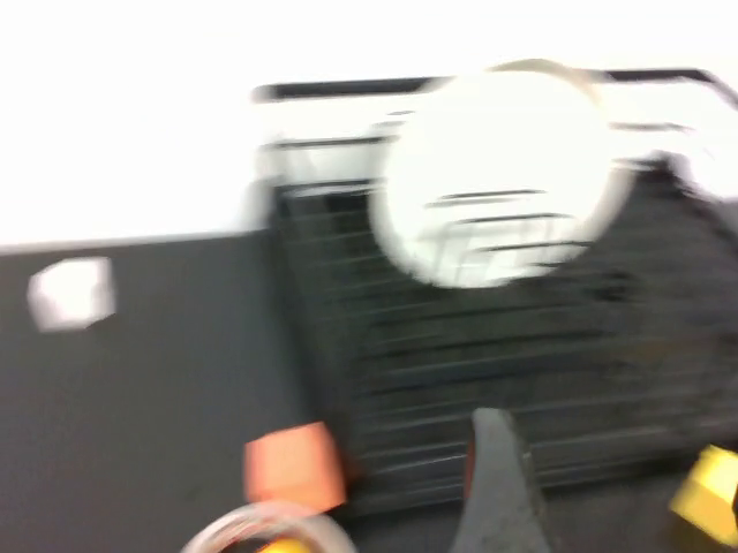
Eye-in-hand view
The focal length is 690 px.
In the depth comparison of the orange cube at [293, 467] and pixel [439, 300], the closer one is the orange cube at [293, 467].
